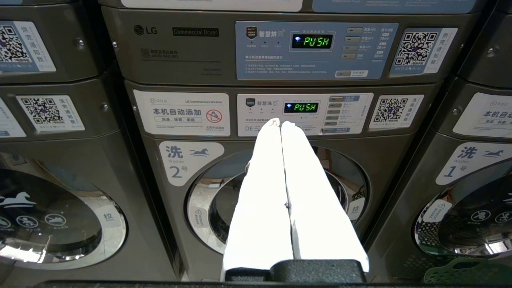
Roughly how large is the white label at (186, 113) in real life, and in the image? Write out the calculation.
Actual size ≈ 18.7 cm
Edge pixels: (139, 111), (229, 115)
Apparent size = sqrt((229 - 139)^2 + (115 - 111)^2) = 90 px
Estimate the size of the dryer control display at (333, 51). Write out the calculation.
Actual size ≈ 27.9 cm
Edge pixels: (236, 50), (389, 52)
Apparent size = sqrt((389 - 236)^2 + (52 - 50)^2) = 153 px
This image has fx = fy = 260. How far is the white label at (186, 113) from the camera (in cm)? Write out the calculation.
Distance from the camera = focal length * actual size / apparent size = 260 * 18.7 / 90 = 54.0 cm
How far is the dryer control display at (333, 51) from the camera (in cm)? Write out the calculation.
Distance from the camera = focal length * actual size / apparent size = 260 * 27.9 / 153 = 47.4 cm
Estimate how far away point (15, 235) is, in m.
0.816
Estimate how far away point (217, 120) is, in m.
0.555
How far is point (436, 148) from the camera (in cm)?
65.5
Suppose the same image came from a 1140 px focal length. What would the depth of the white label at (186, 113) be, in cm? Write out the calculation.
Distance from the camera = focal length * actual size / apparent size = 1140 * 18.7 / 90 = 236.9 cm
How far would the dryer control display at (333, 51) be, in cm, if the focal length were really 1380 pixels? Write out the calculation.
Distance from the camera = focal length * actual size / apparent size = 1380 * 27.9 / 153 = 251.6 cm
